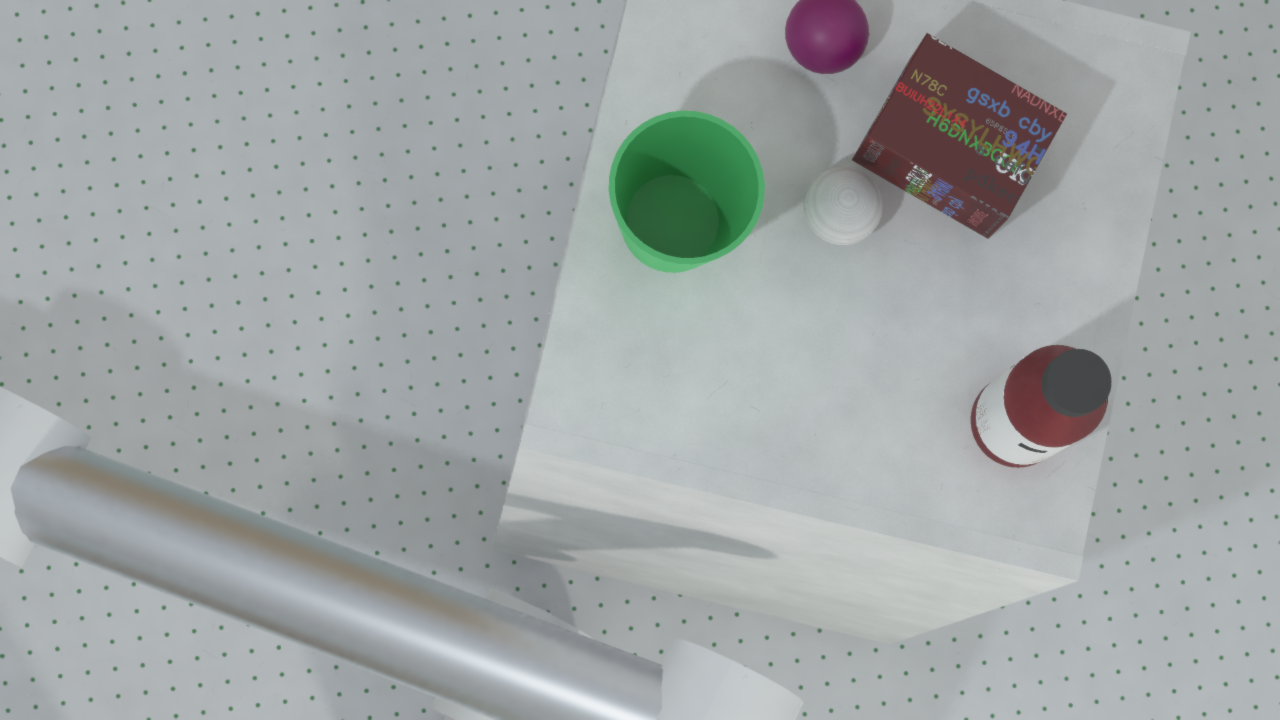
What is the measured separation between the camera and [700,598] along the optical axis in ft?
6.67

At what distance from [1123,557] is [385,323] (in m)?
0.55

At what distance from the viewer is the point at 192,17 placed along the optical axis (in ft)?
6.81

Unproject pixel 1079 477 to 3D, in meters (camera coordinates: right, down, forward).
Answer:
(0.223, 0.060, 1.465)

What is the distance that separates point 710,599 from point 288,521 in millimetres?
301

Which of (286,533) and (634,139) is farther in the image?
(286,533)

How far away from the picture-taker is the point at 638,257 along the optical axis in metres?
1.45

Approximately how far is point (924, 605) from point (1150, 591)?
380 millimetres

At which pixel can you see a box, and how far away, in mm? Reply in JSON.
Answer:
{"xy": [959, 136], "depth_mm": 1431}

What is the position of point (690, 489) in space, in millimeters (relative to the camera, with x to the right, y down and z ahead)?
(25, 65, 1453)

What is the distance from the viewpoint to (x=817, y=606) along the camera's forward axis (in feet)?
6.22

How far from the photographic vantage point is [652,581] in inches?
78.37

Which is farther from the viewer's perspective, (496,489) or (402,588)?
(496,489)

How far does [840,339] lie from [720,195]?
0.10 meters

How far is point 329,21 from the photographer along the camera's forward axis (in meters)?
2.08

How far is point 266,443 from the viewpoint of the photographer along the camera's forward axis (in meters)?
2.03

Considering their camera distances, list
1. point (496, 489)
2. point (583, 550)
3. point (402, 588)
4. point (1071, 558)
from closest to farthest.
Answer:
point (1071, 558), point (402, 588), point (583, 550), point (496, 489)

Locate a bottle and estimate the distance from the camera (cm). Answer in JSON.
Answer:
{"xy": [1041, 405], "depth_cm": 134.5}

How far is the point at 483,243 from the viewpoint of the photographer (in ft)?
6.78
